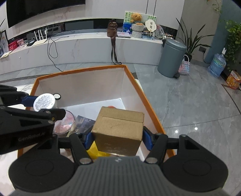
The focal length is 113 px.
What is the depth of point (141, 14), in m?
1.015
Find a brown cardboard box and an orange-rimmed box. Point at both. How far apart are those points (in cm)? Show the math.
Brown cardboard box: pixel (119, 129), depth ≈ 11.4 cm
Orange-rimmed box: pixel (84, 70), depth ≈ 23.3 cm
Offset in the image plane ≈ 12.3 cm
Depth offset = 23.3 - 11.4 = 11.9 cm
Straight-line distance = sqrt(offset in the image plane^2 + depth offset^2) = sqrt(12.3^2 + 11.9^2) = 17.1 cm
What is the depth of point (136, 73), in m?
1.166
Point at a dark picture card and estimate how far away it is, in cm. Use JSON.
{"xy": [83, 123], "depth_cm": 25.0}
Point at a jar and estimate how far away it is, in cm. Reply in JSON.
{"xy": [44, 102], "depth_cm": 15.1}
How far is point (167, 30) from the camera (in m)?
1.190
